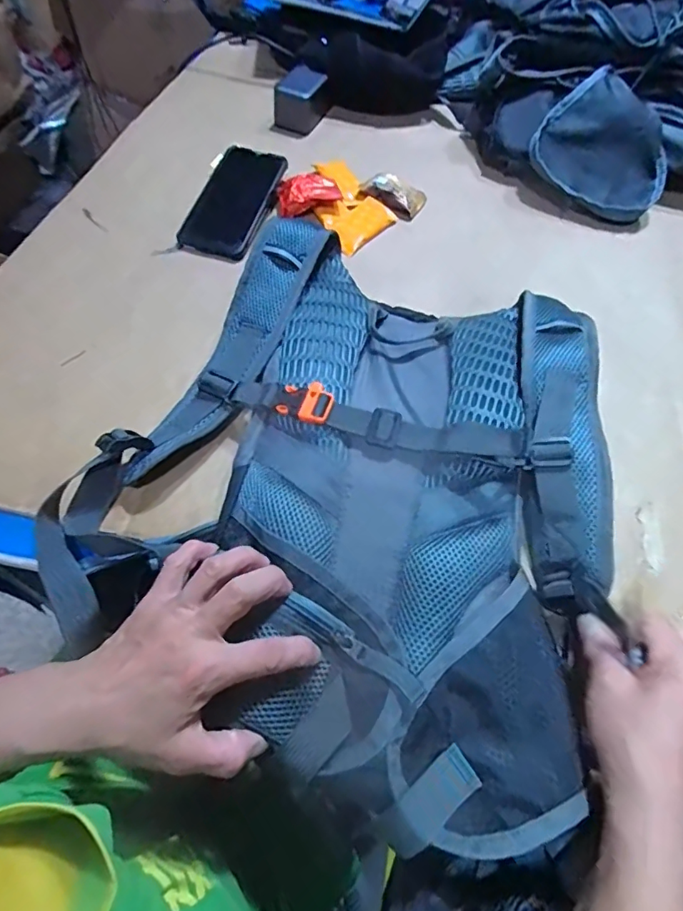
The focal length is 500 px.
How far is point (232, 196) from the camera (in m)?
0.577
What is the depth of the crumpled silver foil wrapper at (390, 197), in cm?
63.5
